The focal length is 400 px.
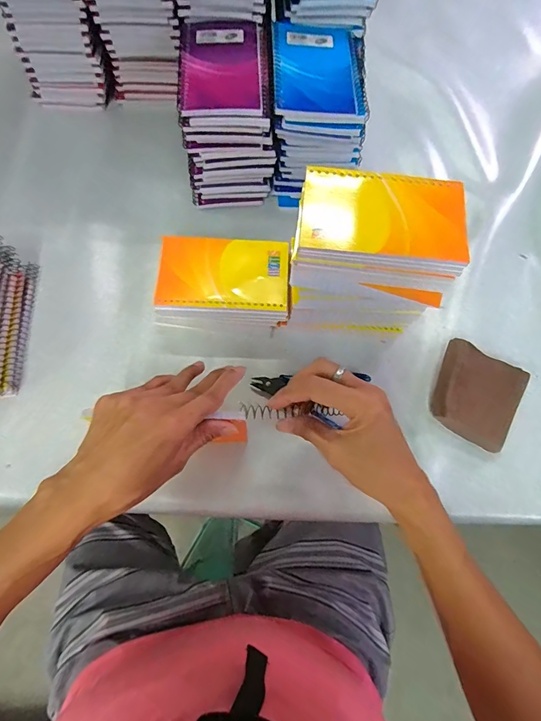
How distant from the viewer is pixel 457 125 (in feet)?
1.766

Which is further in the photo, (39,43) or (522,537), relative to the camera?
(522,537)

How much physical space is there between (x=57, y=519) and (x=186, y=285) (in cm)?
23.0

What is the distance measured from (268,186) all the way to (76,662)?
1.948ft

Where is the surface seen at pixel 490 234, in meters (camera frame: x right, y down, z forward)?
(0.271, -0.155, 0.488)

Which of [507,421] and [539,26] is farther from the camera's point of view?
[539,26]

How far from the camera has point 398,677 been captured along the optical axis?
3.776 ft

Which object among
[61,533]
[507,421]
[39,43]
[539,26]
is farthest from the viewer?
[539,26]

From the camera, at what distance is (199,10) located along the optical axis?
0.429 m

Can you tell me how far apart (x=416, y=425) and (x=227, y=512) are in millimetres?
203

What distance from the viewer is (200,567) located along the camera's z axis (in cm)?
62.6

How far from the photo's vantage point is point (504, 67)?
0.589 m

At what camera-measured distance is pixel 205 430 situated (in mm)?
310

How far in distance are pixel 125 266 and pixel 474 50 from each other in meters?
0.610

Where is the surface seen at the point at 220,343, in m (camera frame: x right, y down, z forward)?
(-0.055, -0.018, 0.432)

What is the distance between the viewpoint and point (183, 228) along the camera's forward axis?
0.484m

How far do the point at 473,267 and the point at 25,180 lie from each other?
564 mm

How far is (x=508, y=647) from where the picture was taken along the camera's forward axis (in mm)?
268

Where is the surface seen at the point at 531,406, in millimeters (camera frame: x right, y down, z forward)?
(268, 47, 407)

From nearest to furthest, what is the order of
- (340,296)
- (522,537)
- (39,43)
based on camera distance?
(340,296), (39,43), (522,537)

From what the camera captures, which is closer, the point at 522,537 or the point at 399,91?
the point at 399,91

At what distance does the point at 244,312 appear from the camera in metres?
0.398
